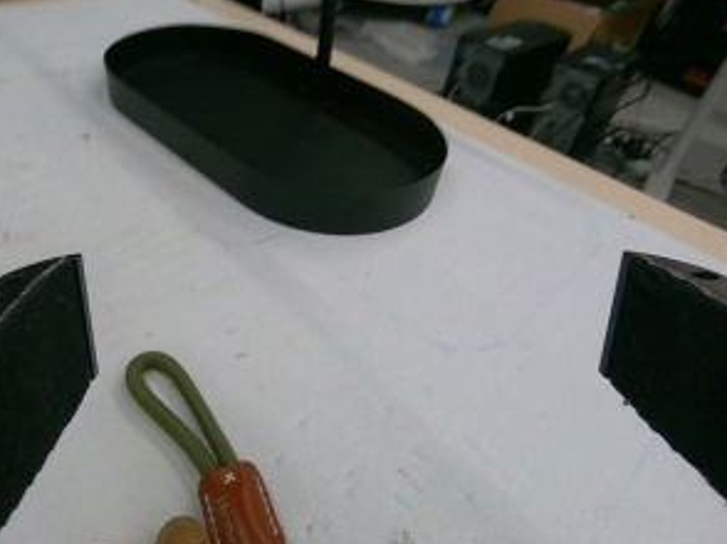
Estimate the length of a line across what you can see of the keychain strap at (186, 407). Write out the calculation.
Real span ≈ 1.9 cm
Edge pixels: (164, 428), (201, 395)
Span in pixels = √((201 − 164)² + (428 − 395)²) = 50 px
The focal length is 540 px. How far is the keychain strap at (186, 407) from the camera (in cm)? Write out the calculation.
Depth = focal length × real span ÷ span in pixels = 540 × 1.9 ÷ 50 = 20.5 cm
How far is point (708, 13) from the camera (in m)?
2.168
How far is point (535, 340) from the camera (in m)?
0.268
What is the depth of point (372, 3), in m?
2.746
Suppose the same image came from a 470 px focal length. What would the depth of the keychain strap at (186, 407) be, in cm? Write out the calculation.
Depth = focal length × real span ÷ span in pixels = 470 × 1.9 ÷ 50 = 17.9 cm
